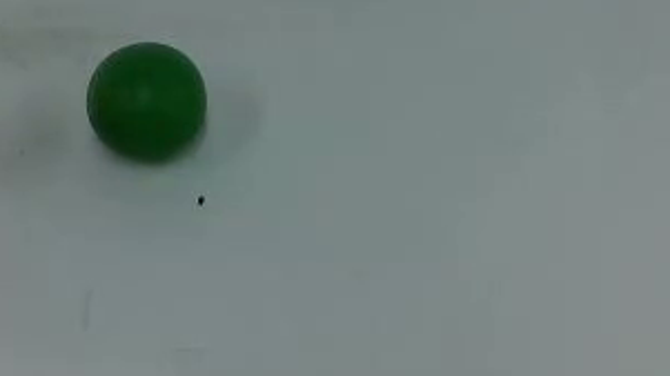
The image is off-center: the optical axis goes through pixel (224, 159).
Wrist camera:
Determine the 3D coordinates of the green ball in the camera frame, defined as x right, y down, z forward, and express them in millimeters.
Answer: (-28, -26, 491)
